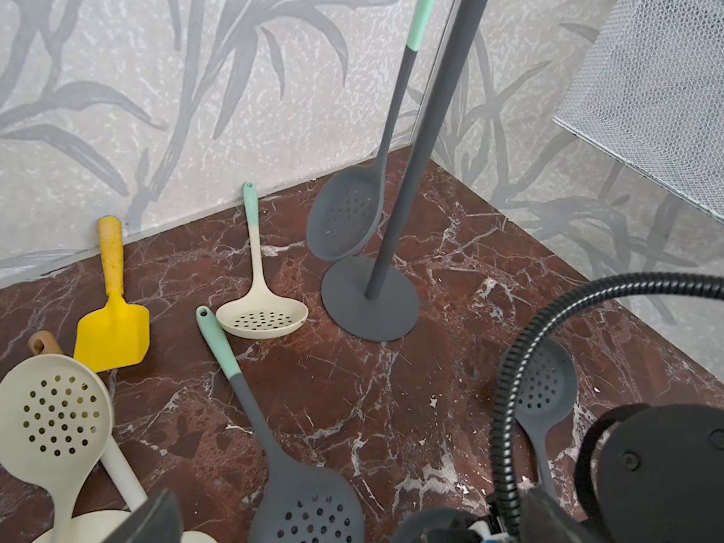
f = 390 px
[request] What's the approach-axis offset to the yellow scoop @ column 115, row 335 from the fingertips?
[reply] I'd say 282 mm.
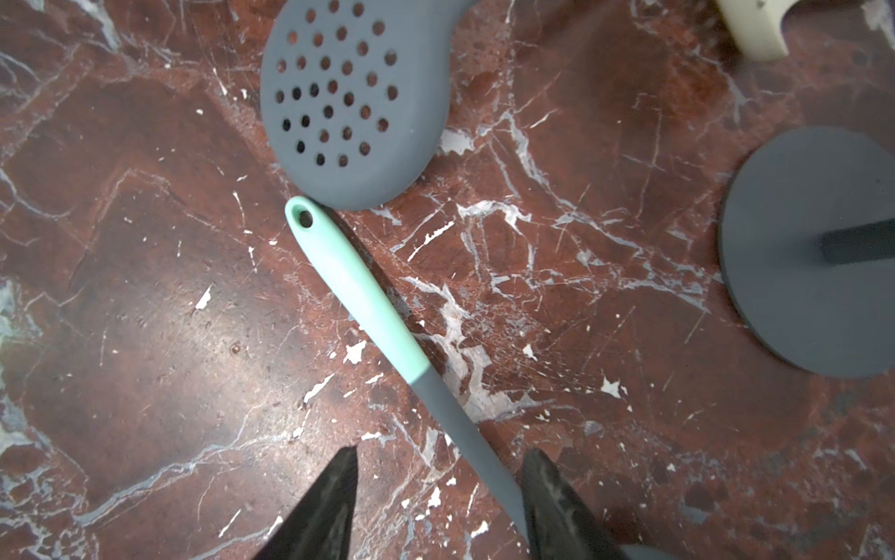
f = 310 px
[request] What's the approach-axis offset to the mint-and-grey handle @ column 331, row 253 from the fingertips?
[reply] I'd say 85 mm.
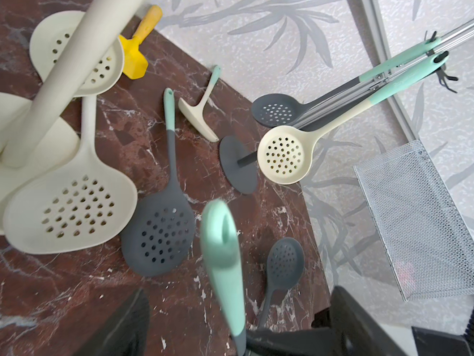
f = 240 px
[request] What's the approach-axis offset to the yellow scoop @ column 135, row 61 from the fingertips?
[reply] I'd say 382 mm.
